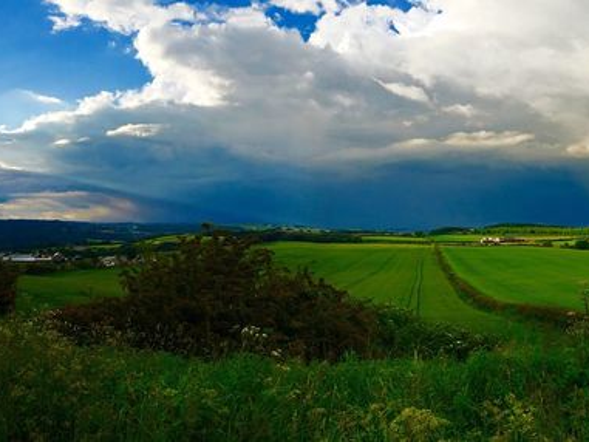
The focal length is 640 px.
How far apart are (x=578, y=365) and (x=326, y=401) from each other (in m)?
4.15

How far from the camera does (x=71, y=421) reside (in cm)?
823

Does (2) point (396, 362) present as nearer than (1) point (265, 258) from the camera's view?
Yes

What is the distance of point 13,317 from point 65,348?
16.0 feet

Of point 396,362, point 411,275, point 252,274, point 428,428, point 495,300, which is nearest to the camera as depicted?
point 428,428

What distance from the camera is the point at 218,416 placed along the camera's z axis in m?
7.99

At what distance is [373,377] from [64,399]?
5.00 m

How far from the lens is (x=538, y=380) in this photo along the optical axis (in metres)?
10.3

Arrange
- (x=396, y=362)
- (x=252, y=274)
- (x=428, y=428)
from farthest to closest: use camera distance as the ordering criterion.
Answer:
1. (x=252, y=274)
2. (x=396, y=362)
3. (x=428, y=428)

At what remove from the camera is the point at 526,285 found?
65.4m

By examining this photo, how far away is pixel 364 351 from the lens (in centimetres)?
2389

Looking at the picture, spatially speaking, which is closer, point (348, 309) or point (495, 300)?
point (348, 309)

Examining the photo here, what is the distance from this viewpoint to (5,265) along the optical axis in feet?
116

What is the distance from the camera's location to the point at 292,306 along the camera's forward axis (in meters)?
22.7

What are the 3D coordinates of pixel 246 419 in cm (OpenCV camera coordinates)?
(-62, 251, 808)

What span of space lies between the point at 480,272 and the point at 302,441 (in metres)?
75.6

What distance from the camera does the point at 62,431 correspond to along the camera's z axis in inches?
317

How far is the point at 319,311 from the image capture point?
22647 mm

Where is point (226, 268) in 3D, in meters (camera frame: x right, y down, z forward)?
(-2.40, 1.64, 22.23)

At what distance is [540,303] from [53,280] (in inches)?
1812

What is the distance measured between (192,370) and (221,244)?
12.0 meters

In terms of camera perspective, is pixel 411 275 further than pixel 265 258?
Yes

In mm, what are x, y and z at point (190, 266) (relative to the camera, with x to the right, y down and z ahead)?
(-3663, 1602, 22301)
